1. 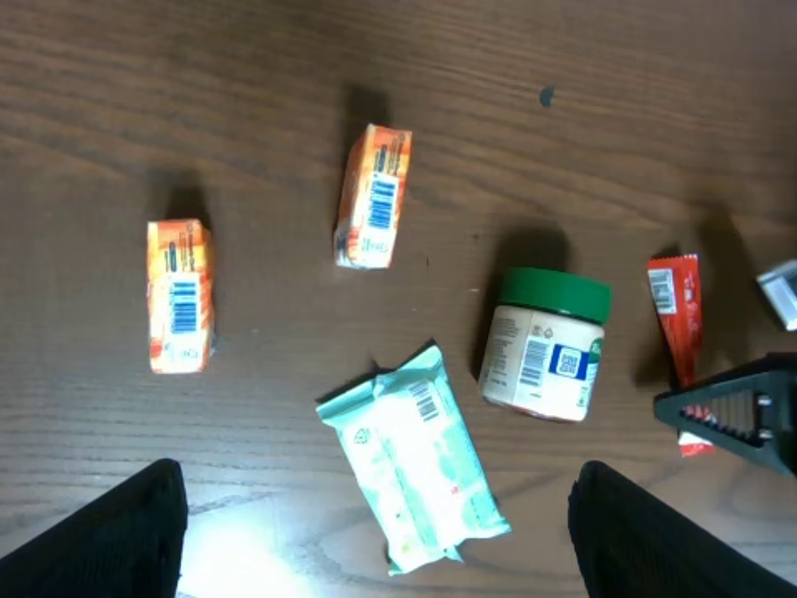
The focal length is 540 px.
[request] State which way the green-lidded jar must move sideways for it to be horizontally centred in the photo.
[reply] Left.
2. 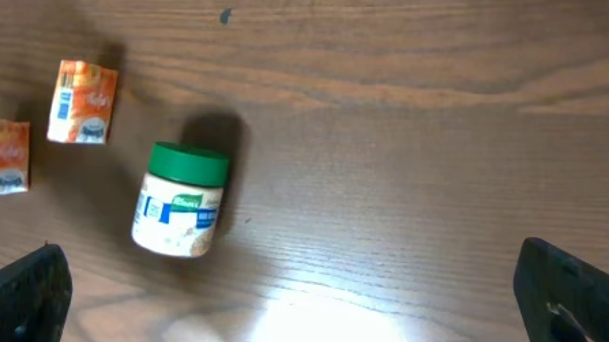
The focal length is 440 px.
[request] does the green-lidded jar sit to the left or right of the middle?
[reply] Left.
